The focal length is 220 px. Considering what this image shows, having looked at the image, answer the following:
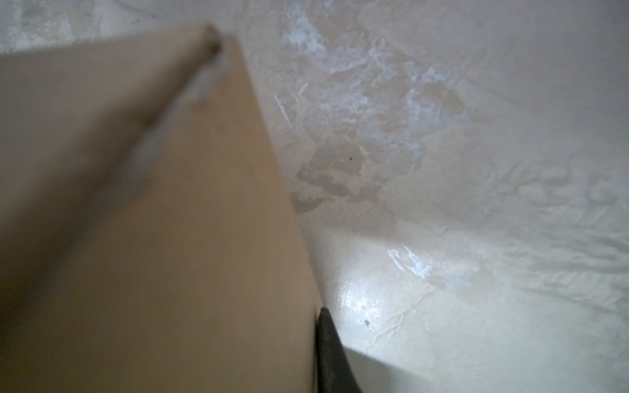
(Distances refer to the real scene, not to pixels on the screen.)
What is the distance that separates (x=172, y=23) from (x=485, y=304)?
238 mm

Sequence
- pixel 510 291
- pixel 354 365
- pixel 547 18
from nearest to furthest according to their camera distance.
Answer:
pixel 547 18, pixel 510 291, pixel 354 365

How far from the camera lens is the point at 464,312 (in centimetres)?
12.6

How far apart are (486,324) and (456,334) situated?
0.017m

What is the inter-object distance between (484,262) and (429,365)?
6.9cm

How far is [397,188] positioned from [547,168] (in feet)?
0.224

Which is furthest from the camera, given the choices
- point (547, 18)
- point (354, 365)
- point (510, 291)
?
point (354, 365)

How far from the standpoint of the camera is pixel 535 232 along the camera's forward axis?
112mm

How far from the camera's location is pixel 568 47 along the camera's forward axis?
0.098m

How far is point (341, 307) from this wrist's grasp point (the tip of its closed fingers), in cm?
5.4

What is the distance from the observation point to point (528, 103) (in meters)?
0.104

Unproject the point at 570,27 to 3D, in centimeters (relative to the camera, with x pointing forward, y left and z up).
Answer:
(9.6, -11.3, 6.8)

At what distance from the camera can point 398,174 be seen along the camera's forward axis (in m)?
0.121

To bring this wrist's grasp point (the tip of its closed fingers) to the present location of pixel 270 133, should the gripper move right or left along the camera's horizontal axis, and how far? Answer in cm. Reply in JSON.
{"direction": "left", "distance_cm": 2.3}

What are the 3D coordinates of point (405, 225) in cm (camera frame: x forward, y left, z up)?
(12.5, -5.3, -1.7)

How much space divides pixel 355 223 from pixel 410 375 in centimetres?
9.8

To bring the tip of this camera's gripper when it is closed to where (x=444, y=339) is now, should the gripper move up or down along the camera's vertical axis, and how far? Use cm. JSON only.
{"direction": "down", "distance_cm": 3.0}

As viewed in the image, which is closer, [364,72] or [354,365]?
[364,72]

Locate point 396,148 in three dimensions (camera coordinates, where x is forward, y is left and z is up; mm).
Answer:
(119, -46, 23)

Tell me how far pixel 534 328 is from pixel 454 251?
0.187ft

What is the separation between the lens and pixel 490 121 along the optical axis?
0.108 metres

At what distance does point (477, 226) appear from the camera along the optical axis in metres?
0.117

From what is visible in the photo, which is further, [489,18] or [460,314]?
[460,314]

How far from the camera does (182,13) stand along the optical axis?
132mm

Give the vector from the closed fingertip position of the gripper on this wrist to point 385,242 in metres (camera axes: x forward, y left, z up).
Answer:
(0.034, -0.044, 0.024)

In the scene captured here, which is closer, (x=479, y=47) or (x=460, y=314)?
(x=479, y=47)

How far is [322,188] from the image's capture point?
131mm
